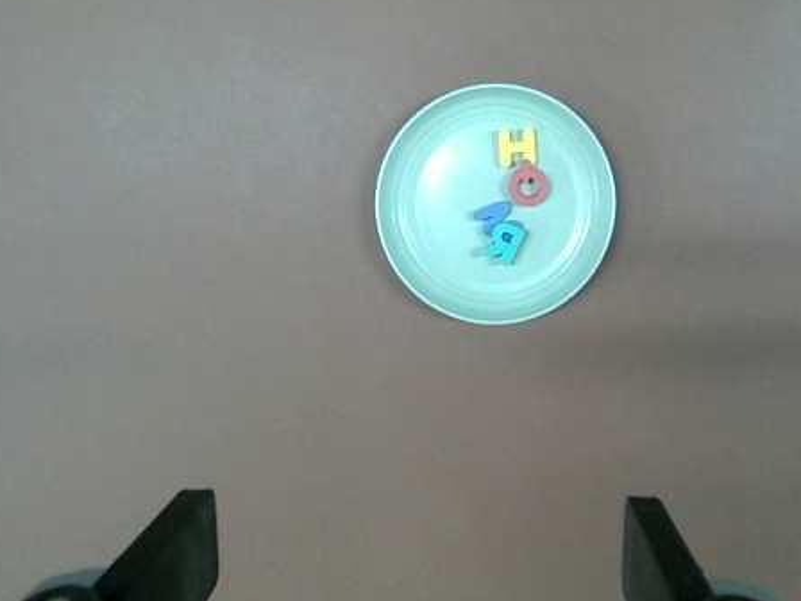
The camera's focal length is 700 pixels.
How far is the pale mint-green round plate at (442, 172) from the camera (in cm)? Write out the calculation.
True size: about 19.9 cm
Edges: (376, 203), (615, 203)
Size in pixels = 615 - 376 = 239 px
Depth = focal length * true size / size in pixels = 700 * 19.9 / 239 = 58.3 cm
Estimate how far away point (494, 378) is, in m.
0.620
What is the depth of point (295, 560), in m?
0.646
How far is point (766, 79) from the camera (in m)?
0.582
